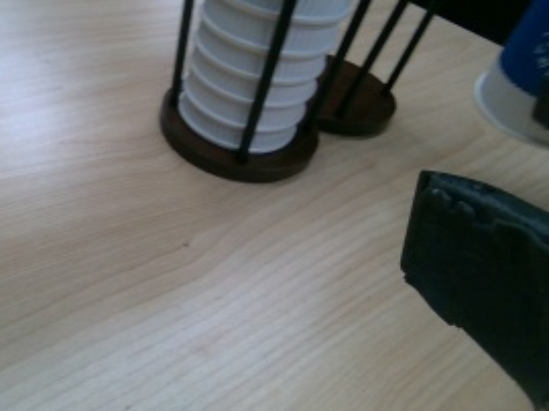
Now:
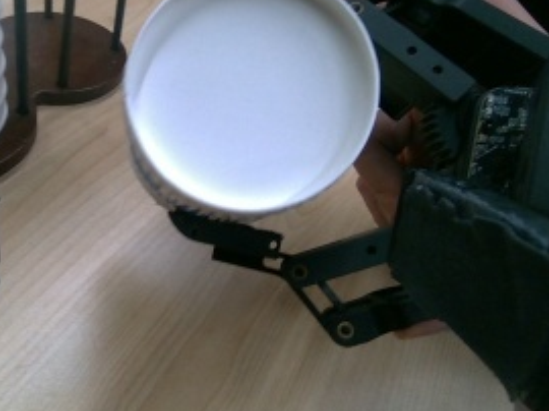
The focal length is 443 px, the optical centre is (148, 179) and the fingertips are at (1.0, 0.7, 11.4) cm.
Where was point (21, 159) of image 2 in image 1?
[301, 170]
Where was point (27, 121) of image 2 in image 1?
[310, 138]
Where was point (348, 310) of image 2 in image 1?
out of view
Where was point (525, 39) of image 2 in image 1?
out of view
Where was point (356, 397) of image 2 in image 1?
out of view
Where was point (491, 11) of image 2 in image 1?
out of view
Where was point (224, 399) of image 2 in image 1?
out of view
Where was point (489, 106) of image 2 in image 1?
out of view
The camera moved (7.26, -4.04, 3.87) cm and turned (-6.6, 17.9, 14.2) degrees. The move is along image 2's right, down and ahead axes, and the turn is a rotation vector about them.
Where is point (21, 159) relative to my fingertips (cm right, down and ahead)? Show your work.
In image 1: (301, 170)
Lens distortion: small
Corrected for the turn = (301, 170) rotated by (6.6, -17.9, -14.2) degrees = (146, 101)
Parallax in x = 146 - 21 = 125 px
Pixels from centre = 146 - 148 = -2 px
Depth = (focal length * move right - pixels from centre * move ahead) / parallax = (443 * 7.26 - (-2) * 3.87) / 125 = (3216.18 - (-7.74)) / 125 = 3223.92 / 125 = 25.8 cm
Right of the camera = (x - centre x) * depth / focal length = (21 - 148) * 25.8 / 443 = -7.4 cm
Down from the camera = (y - centre y) * depth / focal length = (159 - 179) * 25.8 / 443 = -1.2 cm
From the fingertips = (right, down, depth) - fingertips = (-7.4, -1.2, 25.8) - (1.0, 0.7, 11.4) = (-8.4, -1.9, 14.4) cm
Would closing now pinch that exact spot? no
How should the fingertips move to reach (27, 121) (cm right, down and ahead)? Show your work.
In image 1: (310, 138)
Lens distortion: small
Corrected for the turn = (310, 138) rotated by (6.6, -17.9, -14.2) degrees = (147, 69)
Parallax in x = 147 - 27 = 120 px
Pixels from centre = 147 - 148 = -1 px
Depth = (focal length * move right - pixels from centre * move ahead) / parallax = (443 * 7.26 - (-1) * 3.87) / 120 = (3216.18 - (-3.87)) / 120 = 3220.05 / 120 = 26.8 cm
Right of the camera = (x - centre x) * depth / focal length = (27 - 148) * 26.8 / 443 = -7.3 cm
Down from the camera = (y - centre y) * depth / focal length = (121 - 179) * 26.8 / 443 = -3.5 cm
From the fingertips = (right, down, depth) - fingertips = (-7.3, -3.5, 26.8) - (1.0, 0.7, 11.4) = (-8.3, -4.2, 15.4) cm
Would closing now pinch that exact spot? no
